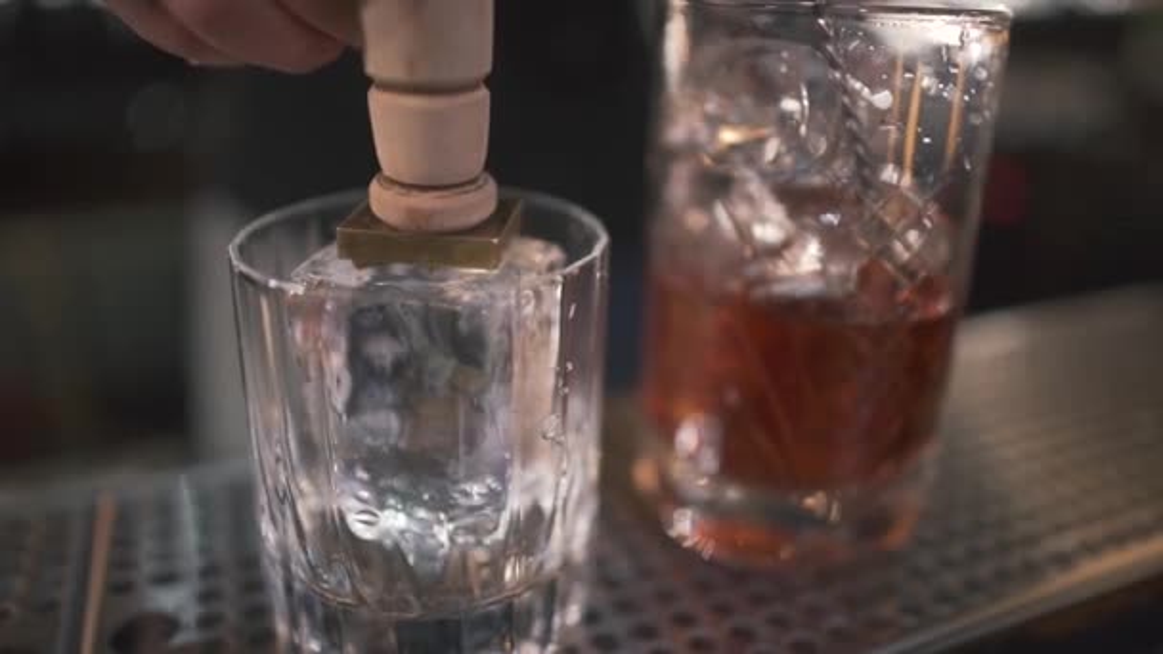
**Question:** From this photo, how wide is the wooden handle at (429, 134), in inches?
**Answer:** 1.0

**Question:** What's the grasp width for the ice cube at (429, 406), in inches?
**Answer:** 2.2

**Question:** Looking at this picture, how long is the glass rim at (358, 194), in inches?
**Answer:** 3.7

